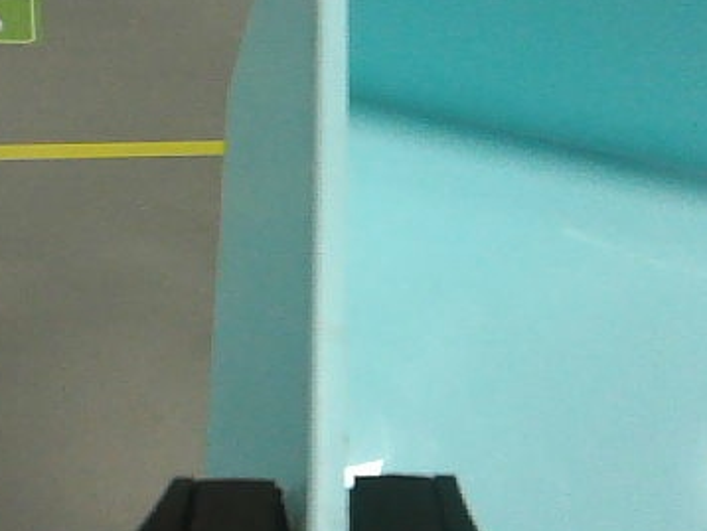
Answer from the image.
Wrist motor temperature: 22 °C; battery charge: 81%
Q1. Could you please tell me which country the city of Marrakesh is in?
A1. Morocco

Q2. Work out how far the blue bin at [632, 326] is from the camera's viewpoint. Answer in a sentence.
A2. I'd say 23.6 centimeters.

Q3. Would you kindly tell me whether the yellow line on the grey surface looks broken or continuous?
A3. Continuous where visible

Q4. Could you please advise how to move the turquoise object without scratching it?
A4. Lift it gently, don't drag it

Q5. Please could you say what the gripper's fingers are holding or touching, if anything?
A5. They straddle a turquoise edge; contact is unclear

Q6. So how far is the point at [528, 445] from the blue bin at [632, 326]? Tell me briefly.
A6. About 4.5 centimeters, straight-line.

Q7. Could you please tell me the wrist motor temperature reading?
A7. The wrist motor temperature is 22 °C.

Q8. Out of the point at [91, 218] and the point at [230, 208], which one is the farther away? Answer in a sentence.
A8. The farther one is the point at [91, 218].

